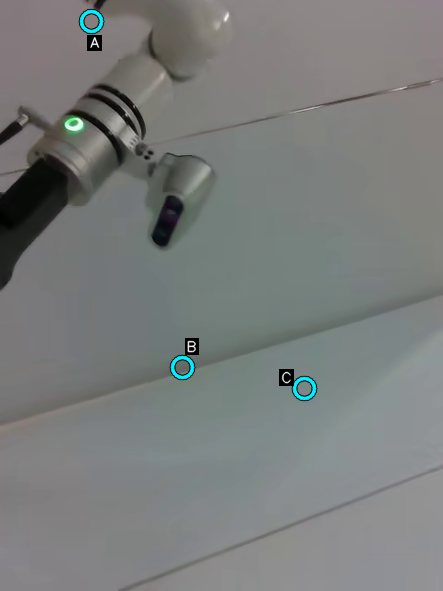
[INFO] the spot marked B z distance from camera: 0.93 metres
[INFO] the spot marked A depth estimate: 0.76 metres
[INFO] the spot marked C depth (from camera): 0.83 metres
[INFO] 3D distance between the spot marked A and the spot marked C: 0.59 metres
